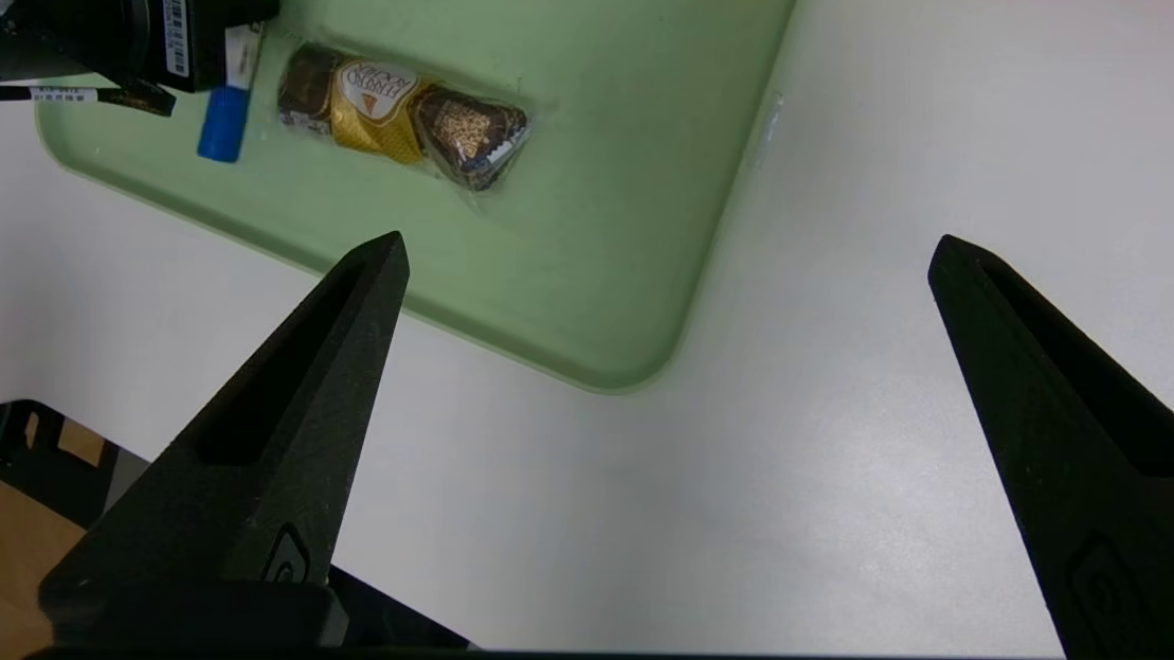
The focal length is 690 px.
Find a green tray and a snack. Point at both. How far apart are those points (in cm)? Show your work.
Green tray: pixel (608, 6), depth ≈ 29.5 cm
Snack: pixel (354, 100), depth ≈ 29.1 cm
Offset across the image ≈ 11.6 cm
Depth offset = 29.5 - 29.1 = 0.4 cm
Straight-line distance = √(offset across the image² + depth offset²) = √(11.6² + 0.4²) = 11.6 cm
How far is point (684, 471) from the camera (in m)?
0.295
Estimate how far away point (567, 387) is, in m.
0.308
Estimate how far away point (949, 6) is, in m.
0.259
